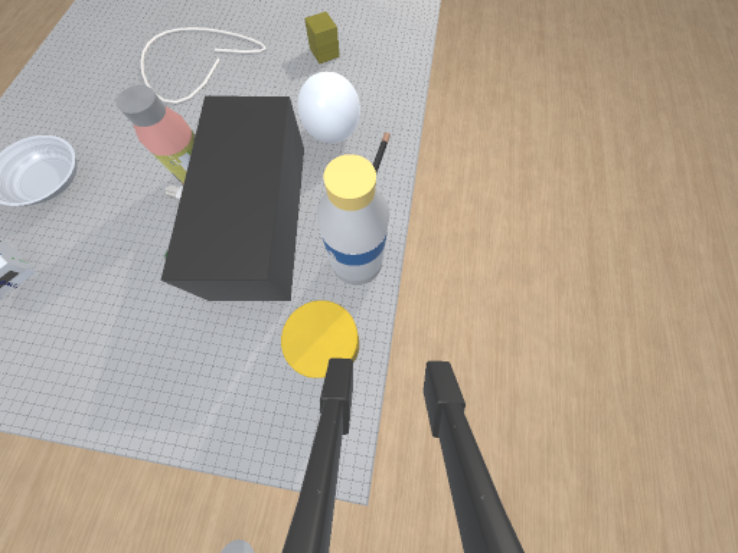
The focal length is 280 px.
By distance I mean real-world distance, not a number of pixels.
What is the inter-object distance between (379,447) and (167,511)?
569mm

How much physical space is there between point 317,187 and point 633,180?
4.324 ft

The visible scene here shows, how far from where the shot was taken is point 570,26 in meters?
1.328

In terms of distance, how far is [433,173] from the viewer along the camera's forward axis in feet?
3.495

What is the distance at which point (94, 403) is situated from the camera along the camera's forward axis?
0.245m

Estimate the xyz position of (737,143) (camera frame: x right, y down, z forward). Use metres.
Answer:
(1.464, -0.530, 1.126)

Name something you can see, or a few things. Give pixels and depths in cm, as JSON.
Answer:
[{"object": "bottle", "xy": [353, 219], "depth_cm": 17.6}, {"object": "block", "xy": [322, 36], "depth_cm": 34.6}, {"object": "ball", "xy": [329, 107], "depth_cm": 27.8}, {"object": "bowl", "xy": [36, 170], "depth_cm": 31.4}, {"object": "box", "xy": [239, 202], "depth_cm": 23.1}, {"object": "cylinder", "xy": [319, 337], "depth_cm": 20.1}]

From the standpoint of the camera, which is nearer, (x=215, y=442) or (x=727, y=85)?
(x=215, y=442)

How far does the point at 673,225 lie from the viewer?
1.008 meters

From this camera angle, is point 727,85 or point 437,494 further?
point 727,85

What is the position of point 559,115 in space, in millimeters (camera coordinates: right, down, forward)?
(782, -658, 1159)

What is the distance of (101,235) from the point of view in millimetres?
295

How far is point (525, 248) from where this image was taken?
0.974 metres

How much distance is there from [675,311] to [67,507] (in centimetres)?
184.1

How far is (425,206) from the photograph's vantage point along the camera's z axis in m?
1.021

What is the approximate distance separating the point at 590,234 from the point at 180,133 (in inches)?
47.29

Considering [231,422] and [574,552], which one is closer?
[231,422]

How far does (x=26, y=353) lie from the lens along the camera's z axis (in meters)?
0.258
